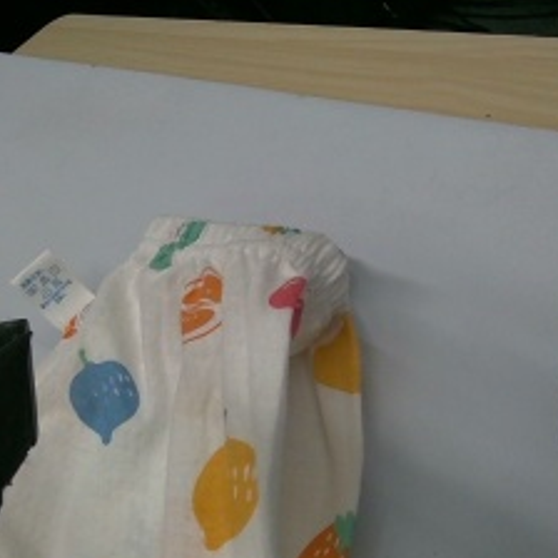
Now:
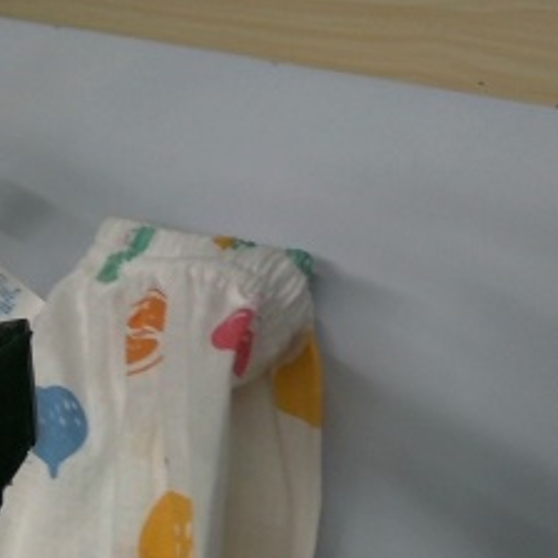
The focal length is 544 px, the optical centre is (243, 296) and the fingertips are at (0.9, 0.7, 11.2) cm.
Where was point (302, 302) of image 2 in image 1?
[342, 284]
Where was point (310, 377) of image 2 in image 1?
[348, 353]
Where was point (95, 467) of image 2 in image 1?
[147, 432]
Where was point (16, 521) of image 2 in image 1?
[66, 487]
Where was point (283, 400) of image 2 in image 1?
[323, 375]
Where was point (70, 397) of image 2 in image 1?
[123, 370]
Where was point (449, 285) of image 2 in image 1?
[469, 278]
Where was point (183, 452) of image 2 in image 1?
[242, 401]
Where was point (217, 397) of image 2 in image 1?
[276, 349]
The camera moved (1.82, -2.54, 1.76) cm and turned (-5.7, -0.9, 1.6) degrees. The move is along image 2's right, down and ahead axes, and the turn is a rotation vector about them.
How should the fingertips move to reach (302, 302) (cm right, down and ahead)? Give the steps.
Match in image 1: (342, 284)
Lens distortion: small
Without the rotation = (342, 284) rotated by (5.7, 0.9, -1.6) degrees = (350, 227)
Disparity in y = 227 − 302 = -75 px
Pixels from centre = 227 − 296 = -69 px
Depth = (focal length × move down − pixels from centre × move ahead) / disparity = (544 × (-2.54) − (-69) × 1.76) / (-75) = (-1381.76 − (-121.44)) / (-75) = -1260.32 / (-75) = 16.8 cm
Right of the camera = (x − centre x) × depth / focal length = (302 − 243) × 16.8 / 544 = 1.8 cm
Down from the camera = (y − centre y) × depth / focal length = (302 − 296) × 16.8 / 544 = 0.2 cm
From the fingertips = (right, down, depth) − fingertips = (1.8, 0.2, 16.8) − (0.9, 0.7, 11.2) = (0.9, -0.5, 5.6) cm
If I closed now, would that point be between the fingertips? no
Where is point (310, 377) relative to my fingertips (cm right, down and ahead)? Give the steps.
Match in image 1: (348, 353)
Lens distortion: small
Without the rotation = (348, 353) rotated by (5.7, 0.9, -1.6) degrees = (357, 296)
Disparity in y = 296 − 377 = -81 px
Pixels from centre = 296 − 296 = 0 px
Depth = (focal length × move down − pixels from centre × move ahead) / disparity = (544 × (-2.54) − 0 × 1.76) / (-81) = (-1381.76 − 0) / (-81) = -1381.76 / (-81) = 17.1 cm
Right of the camera = (x − centre x) × depth / focal length = (310 − 243) × 17.1 / 544 = 2.1 cm
Down from the camera = (y − centre y) × depth / focal length = (377 − 296) × 17.1 / 544 = 2.5 cm
From the fingertips = (right, down, depth) − fingertips = (2.1, 2.5, 17.1) − (0.9, 0.7, 11.2) = (1.2, 1.8, 5.9) cm
If I closed now, would that point be between the fingertips? no
